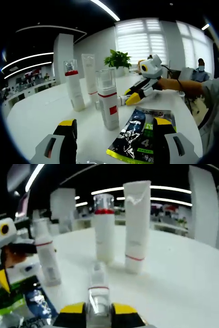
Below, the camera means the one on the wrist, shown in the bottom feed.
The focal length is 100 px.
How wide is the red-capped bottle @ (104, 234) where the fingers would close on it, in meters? 0.045 m
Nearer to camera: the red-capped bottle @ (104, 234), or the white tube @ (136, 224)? the white tube
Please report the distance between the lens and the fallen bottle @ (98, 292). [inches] 4.8 in
